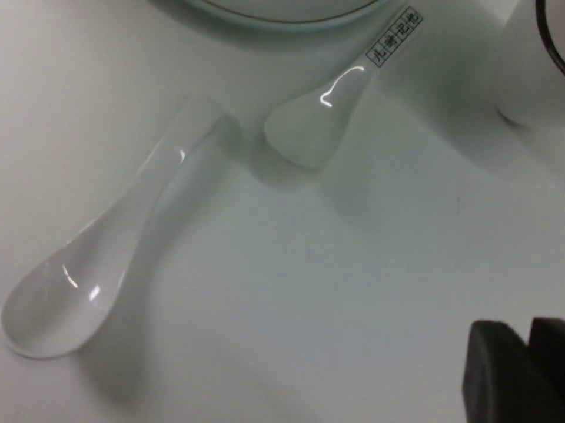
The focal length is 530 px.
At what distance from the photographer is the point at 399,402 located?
10.57 inches

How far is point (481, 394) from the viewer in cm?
9.0

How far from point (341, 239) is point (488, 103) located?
121 mm

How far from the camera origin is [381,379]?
10.62 inches

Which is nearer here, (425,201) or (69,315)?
(69,315)

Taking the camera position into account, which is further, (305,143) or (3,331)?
(305,143)

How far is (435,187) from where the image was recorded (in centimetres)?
29.4

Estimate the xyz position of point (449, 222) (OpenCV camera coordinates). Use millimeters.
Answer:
(93, 6, 290)

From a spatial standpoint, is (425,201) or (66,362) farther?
(425,201)

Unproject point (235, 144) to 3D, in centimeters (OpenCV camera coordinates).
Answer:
(-2.5, -3.6, 28.7)

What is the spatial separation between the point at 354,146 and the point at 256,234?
73 mm

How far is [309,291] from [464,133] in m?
0.128

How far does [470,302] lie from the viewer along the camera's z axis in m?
0.283

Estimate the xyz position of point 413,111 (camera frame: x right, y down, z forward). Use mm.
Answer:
(75, -57, 301)

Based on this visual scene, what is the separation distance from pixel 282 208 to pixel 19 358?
14.2 centimetres

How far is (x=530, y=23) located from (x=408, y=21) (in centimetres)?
8.6

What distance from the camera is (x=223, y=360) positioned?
10.41 inches

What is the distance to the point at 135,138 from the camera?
28.2cm

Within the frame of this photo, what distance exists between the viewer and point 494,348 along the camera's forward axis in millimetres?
94

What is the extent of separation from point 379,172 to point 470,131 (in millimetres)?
61

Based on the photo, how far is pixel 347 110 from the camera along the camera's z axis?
29.3cm
